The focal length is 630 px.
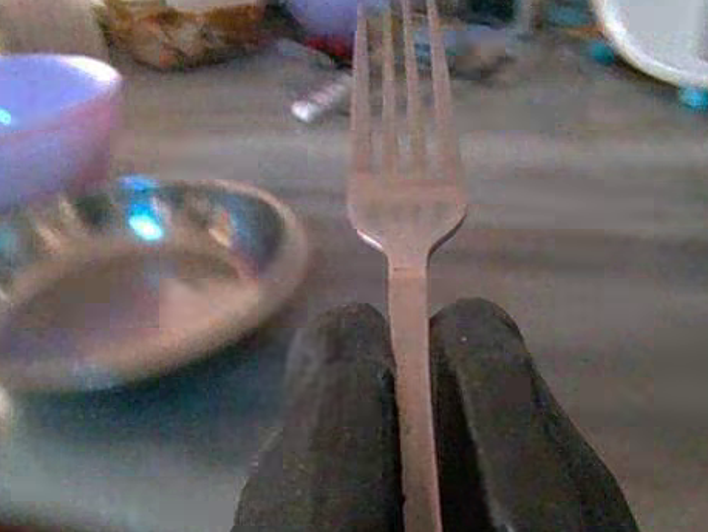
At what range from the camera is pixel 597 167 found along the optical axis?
36.9cm

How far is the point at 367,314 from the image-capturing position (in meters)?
0.089

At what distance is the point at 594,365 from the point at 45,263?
0.228 m

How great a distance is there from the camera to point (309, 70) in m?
0.561

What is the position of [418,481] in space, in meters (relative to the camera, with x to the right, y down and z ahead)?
(0.008, 0.027, 0.077)

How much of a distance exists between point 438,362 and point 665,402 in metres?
0.162

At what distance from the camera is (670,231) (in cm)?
30.5

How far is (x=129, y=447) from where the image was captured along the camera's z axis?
202mm

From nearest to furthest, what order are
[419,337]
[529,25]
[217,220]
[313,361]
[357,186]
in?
[313,361] → [419,337] → [357,186] → [217,220] → [529,25]

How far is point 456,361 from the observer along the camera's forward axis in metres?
0.077

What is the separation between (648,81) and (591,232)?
26.4 cm

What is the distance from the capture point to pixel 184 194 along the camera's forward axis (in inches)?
11.14

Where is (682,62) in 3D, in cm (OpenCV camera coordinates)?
(23.5, -14.5, 45.3)

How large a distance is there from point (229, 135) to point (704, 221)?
296 mm

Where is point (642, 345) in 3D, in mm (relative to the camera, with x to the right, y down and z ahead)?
(109, 30, 235)

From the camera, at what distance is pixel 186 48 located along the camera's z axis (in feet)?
1.906

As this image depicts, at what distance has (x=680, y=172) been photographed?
36.1 centimetres

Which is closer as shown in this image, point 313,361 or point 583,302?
point 313,361

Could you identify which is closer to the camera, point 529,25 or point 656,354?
point 656,354

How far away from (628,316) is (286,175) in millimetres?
206

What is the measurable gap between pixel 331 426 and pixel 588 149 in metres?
0.371

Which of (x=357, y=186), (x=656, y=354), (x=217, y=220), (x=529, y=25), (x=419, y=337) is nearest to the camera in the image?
(x=419, y=337)

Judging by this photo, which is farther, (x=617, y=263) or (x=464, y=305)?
(x=617, y=263)
